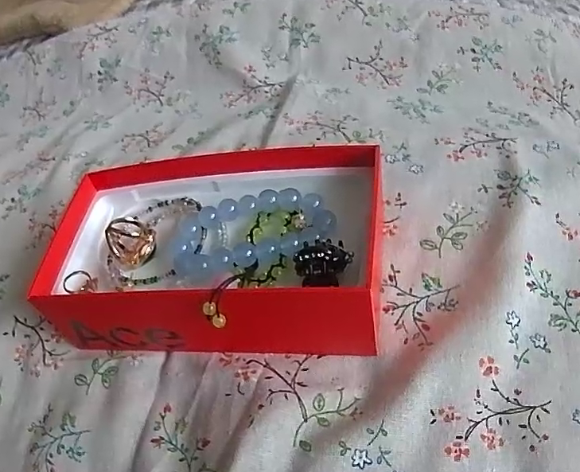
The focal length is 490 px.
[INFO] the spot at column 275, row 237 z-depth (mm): 244
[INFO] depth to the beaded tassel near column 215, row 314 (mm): 209
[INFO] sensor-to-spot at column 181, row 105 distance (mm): 460
